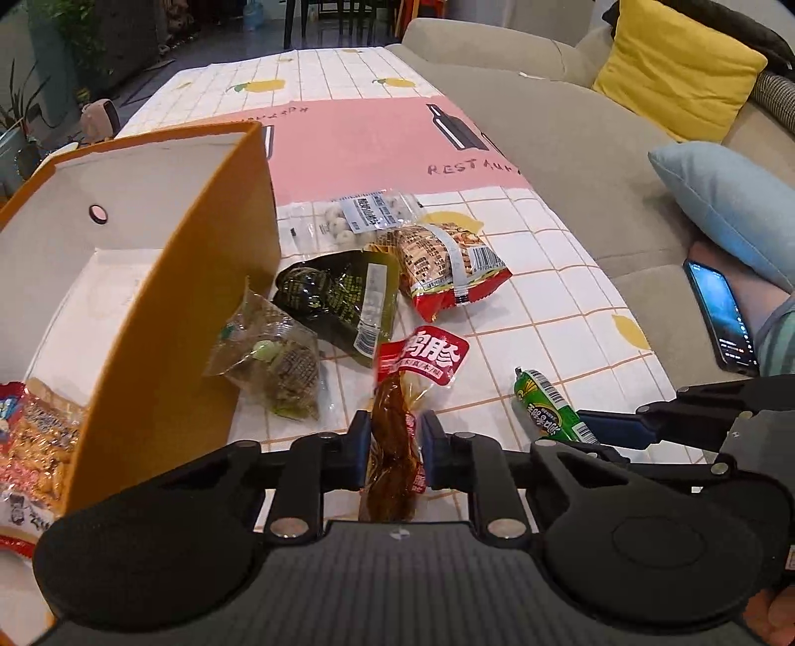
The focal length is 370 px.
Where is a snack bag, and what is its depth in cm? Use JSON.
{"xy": [448, 268], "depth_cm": 22.1}
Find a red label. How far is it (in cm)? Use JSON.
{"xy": [432, 353], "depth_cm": 16.3}
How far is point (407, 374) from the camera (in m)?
0.157
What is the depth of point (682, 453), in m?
0.207
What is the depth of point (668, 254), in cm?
35.9
